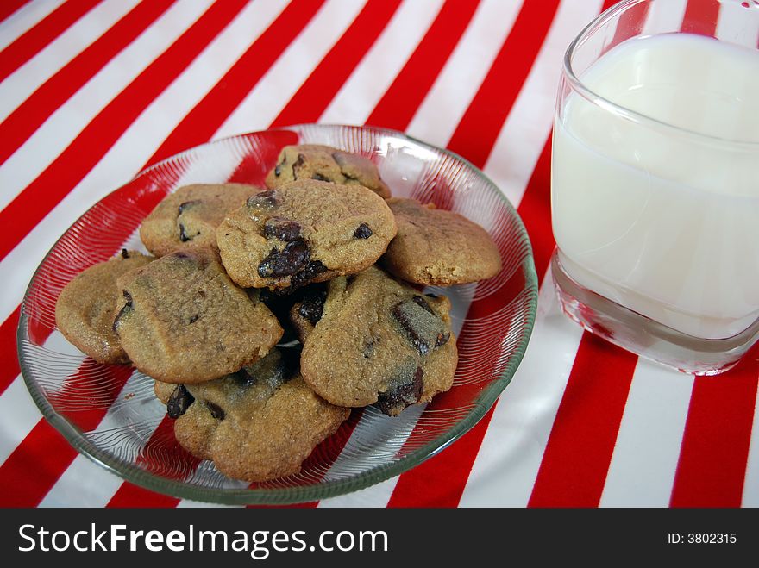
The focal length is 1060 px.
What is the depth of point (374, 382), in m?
0.352
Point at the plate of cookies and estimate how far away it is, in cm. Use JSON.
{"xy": [281, 314], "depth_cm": 37.5}
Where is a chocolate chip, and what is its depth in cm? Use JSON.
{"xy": [420, 325], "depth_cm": 36.8}
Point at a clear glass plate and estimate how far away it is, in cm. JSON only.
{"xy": [367, 435], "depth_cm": 37.0}
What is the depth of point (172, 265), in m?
0.370
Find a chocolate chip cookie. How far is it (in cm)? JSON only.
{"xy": [253, 419], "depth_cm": 35.2}
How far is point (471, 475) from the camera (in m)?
0.377
